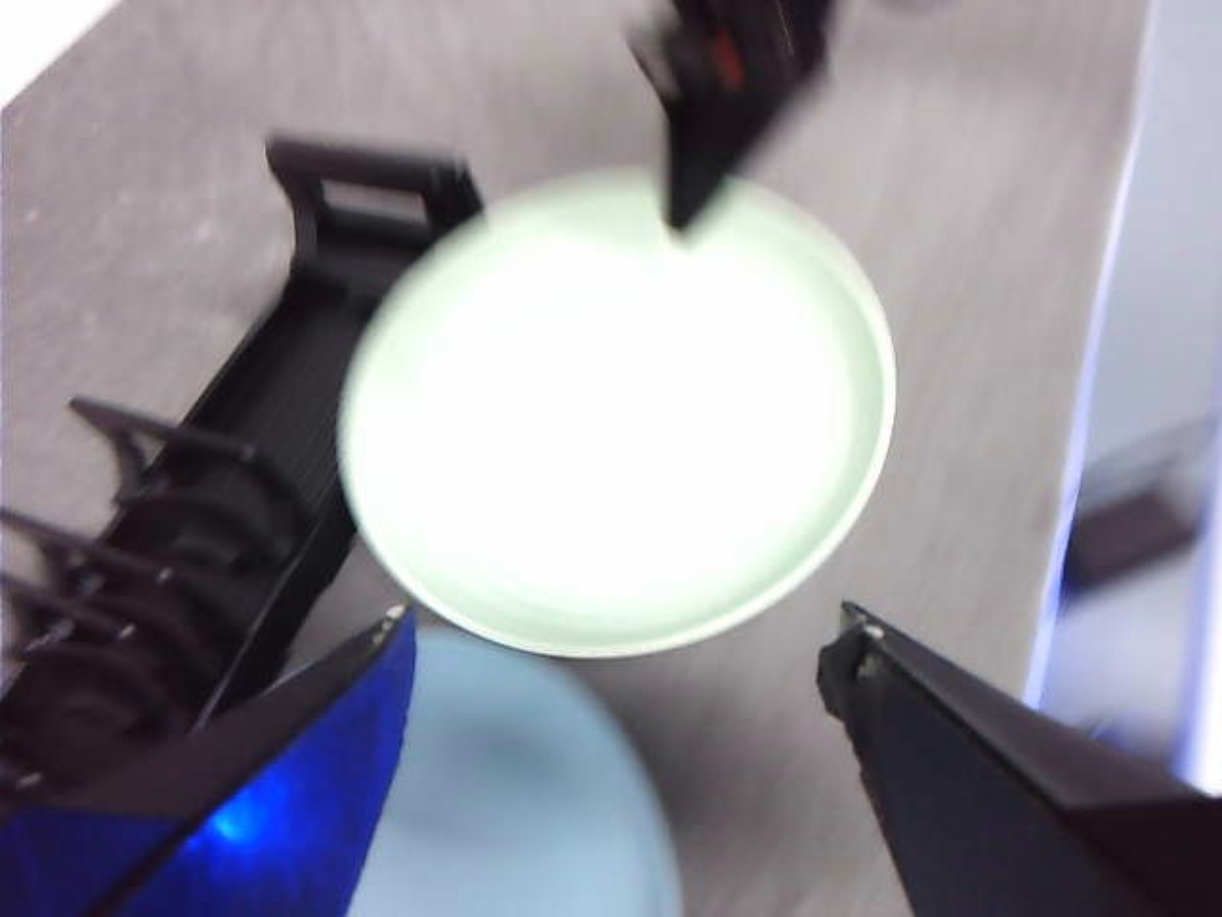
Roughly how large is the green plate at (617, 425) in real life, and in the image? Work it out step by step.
True size ≈ 19.0 cm
Edge pixels: (345, 387), (886, 443)
Size in pixels = √((886 − 345)² + (443 − 387)²) = 544 px
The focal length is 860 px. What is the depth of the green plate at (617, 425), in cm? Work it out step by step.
Distance = focal length × true size ÷ size in pixels = 860 × 19.0 ÷ 544 = 30.0 cm
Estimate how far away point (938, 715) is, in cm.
9.8
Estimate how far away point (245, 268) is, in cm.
51.0
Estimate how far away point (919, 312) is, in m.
0.393
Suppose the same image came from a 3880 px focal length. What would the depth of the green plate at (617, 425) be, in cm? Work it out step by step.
Distance = focal length × true size ÷ size in pixels = 3880 × 19.0 ÷ 544 = 135.5 cm
